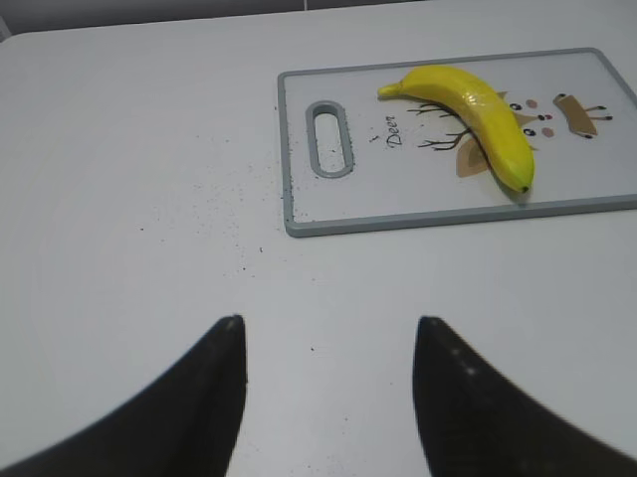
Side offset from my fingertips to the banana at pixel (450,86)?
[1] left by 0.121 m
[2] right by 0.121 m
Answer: 2
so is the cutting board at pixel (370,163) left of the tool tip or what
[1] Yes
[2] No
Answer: 2
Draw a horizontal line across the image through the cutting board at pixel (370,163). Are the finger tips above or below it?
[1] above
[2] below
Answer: 2
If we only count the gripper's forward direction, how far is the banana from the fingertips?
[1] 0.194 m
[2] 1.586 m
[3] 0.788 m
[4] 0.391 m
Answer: 4
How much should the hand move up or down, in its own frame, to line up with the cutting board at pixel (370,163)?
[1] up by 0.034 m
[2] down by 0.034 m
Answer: 2
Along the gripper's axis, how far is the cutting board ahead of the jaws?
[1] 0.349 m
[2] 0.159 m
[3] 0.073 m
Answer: 1
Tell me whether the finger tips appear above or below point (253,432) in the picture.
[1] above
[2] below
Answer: 1
